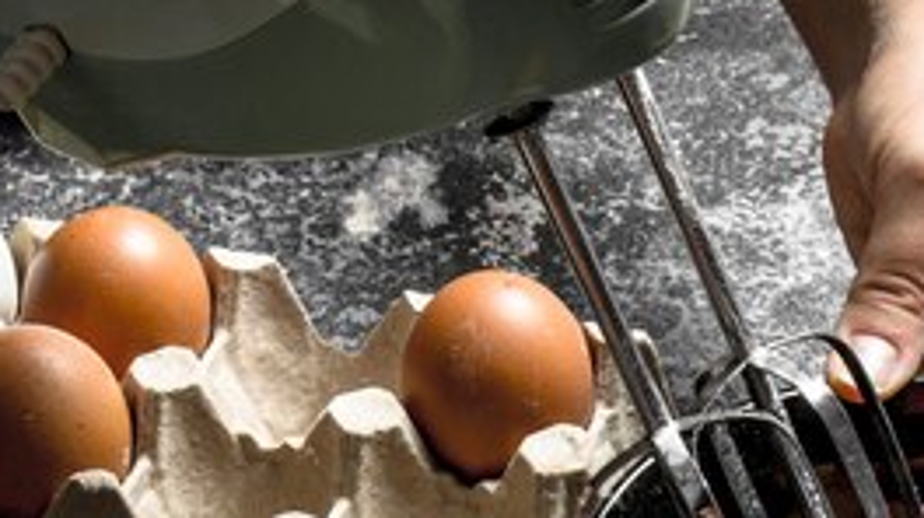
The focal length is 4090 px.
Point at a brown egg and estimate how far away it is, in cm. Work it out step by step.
Position in the image: (495, 369)
Edge pixels: (435, 453), (547, 288)
Span in pixels = √((547 − 435)² + (453 − 288)²) = 199 px
Real span ≈ 4.6 cm
Depth = focal length × real span / span in pixels = 4090 × 4.6 / 199 = 94.5 cm
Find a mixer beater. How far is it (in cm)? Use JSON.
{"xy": [757, 477], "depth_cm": 87.1}
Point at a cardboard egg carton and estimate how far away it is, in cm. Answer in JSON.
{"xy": [239, 456], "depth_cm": 96.4}
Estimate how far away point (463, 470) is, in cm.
96.4
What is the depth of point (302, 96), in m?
0.720
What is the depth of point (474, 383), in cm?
94.9
